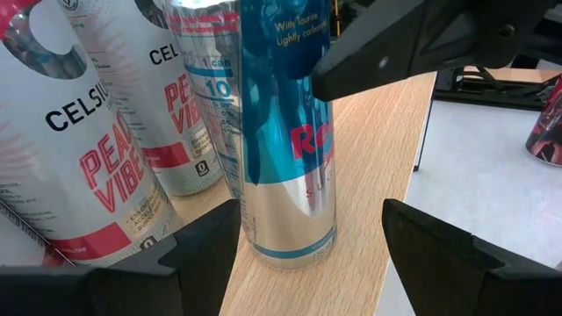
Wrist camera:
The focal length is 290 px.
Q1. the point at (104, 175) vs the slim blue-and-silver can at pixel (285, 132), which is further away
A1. Of the pair the point at (104, 175) and the slim blue-and-silver can at pixel (285, 132), the one farther out is the point at (104, 175).

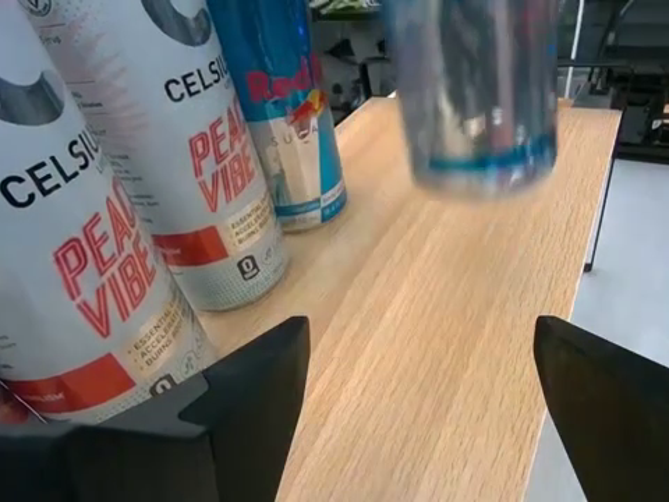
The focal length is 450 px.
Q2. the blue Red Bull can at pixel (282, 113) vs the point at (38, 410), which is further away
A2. Of the pair the blue Red Bull can at pixel (282, 113) and the point at (38, 410), the one farther out is the blue Red Bull can at pixel (282, 113).

